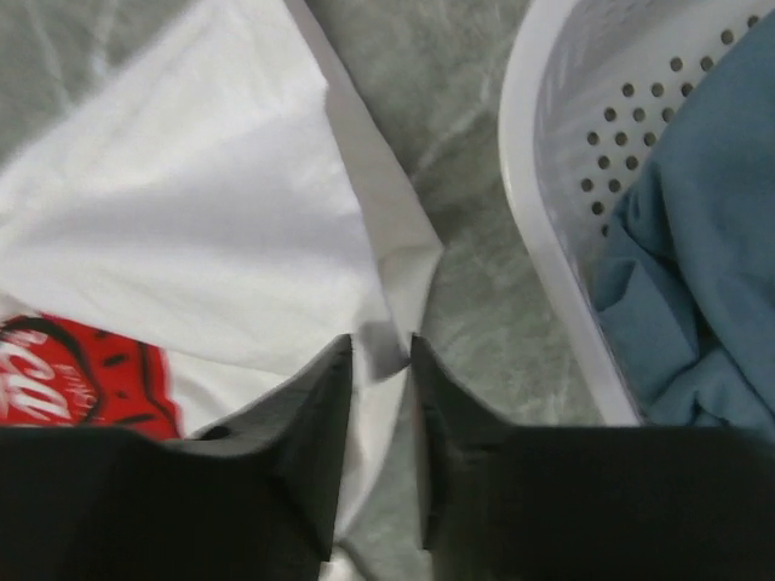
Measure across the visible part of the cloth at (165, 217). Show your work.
Physical span ≈ 24.2 cm
Opposite edges: (8, 166), (423, 301)
Span in pixels = √((423 − 8)² + (301 − 166)²) = 436 px
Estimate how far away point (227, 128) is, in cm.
21.2
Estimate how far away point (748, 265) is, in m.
0.189
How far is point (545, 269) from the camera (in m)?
0.149
